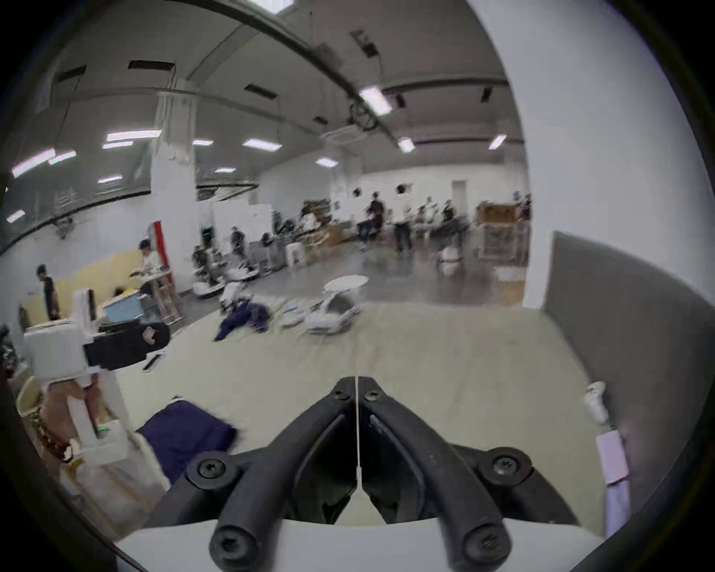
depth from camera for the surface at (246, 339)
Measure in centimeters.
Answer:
Looks like 86.3 centimetres.
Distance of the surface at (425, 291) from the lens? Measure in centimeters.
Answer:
Looks like 259.7 centimetres.
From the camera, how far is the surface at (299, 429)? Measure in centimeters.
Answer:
Estimated at 6.3 centimetres.
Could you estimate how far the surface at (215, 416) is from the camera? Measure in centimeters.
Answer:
Roughly 44.5 centimetres from the viewpoint.
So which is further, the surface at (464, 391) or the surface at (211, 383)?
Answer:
It's the surface at (211, 383).
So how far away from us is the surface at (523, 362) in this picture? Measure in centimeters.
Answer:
Close to 51.2 centimetres.
